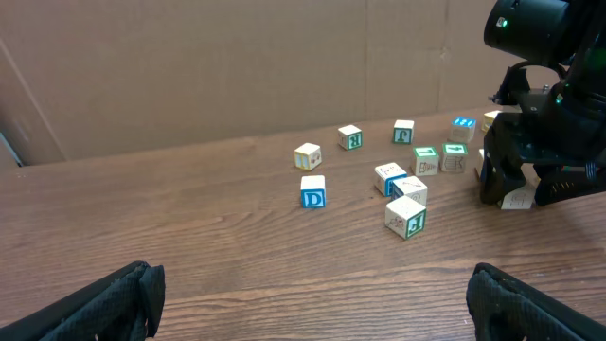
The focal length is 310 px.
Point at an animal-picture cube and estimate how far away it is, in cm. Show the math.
Pixel: (308, 152)
Edge pixels: (294, 156), (321, 156)
Size in pixels = 321 - 294 = 27 px
Real size ~ 4.1 cm
Distance = focal length * real size / size in pixels = 310 * 4.1 / 27 = 47.1 cm
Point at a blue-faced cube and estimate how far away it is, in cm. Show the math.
Pixel: (390, 171)
Edge pixels: (378, 187), (396, 165)
Size in pixels = sqrt((396 - 378)**2 + (187 - 165)**2) = 28 px
Real size ~ 3.8 cm
Distance = focal length * real size / size in pixels = 310 * 3.8 / 28 = 42.1 cm
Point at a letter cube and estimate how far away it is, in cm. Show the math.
Pixel: (404, 211)
Edge pixels: (387, 204), (423, 229)
Size in pixels = sqrt((423 - 387)**2 + (229 - 204)**2) = 44 px
Real size ~ 4.7 cm
Distance = focal length * real size / size in pixels = 310 * 4.7 / 44 = 33.1 cm
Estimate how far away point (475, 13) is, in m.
0.540
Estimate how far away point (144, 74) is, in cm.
57.6
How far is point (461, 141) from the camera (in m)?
0.496
